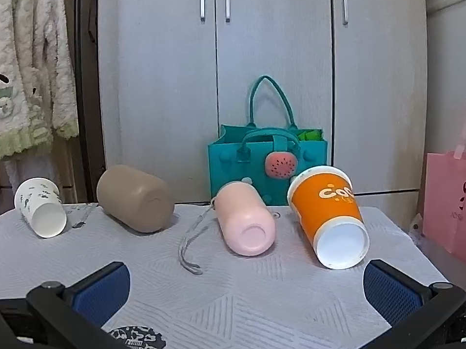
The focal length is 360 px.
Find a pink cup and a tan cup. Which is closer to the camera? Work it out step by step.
Pink cup: at (246, 219), depth ≈ 39.1 cm
Tan cup: at (135, 198), depth ≈ 43.9 cm
Compare the depths: 39.1 < 43.9
Closer: pink cup
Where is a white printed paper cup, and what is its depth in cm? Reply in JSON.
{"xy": [40, 207], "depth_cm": 42.2}
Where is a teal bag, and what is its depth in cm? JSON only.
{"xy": [233, 171], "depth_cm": 90.3}
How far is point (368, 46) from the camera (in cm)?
103.6
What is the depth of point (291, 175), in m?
0.906
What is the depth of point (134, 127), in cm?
103.4
